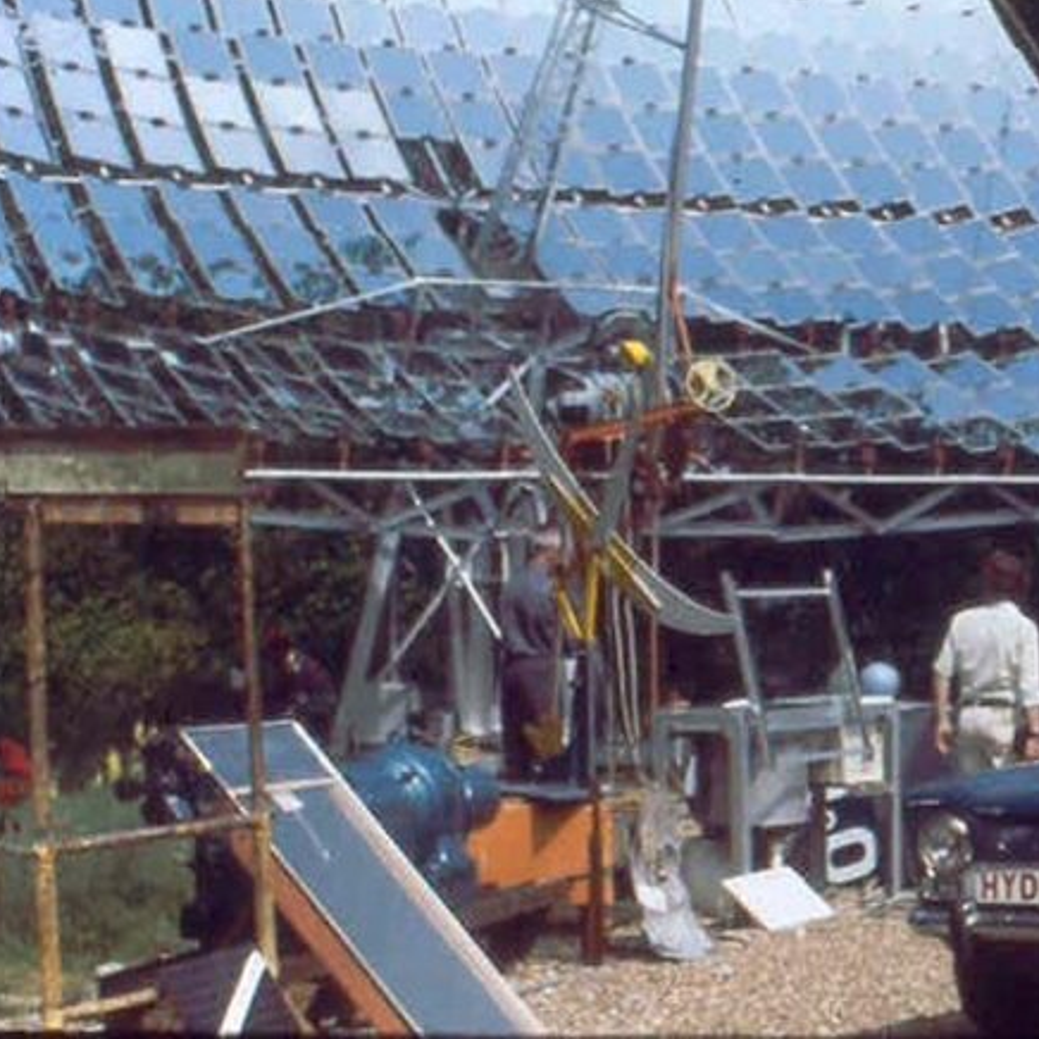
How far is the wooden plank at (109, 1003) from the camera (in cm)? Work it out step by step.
Endpoints: (61, 1014), (158, 996)
True span ≈ 32.4 cm
Apparent span = √((158 − 61)² + (1014 − 996)²) = 99 px
Focal length ≈ 3440 px
Distance from the camera = focal length × true span ÷ apparent span = 3440 × 32.4 ÷ 99 = 1125.8 cm
